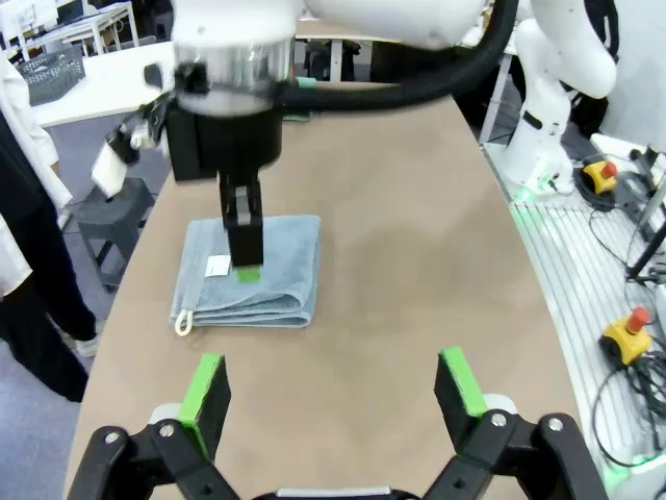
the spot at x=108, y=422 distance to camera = 351 millimeters
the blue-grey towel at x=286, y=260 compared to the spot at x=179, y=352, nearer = the spot at x=179, y=352
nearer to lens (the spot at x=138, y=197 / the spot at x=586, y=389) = the spot at x=586, y=389
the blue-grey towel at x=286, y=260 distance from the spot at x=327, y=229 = 82 millimeters
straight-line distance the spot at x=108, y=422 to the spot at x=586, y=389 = 719 millimeters
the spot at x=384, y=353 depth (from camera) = 424 millimeters
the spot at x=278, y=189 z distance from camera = 609 millimeters
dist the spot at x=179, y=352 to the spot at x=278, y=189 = 311 millimeters
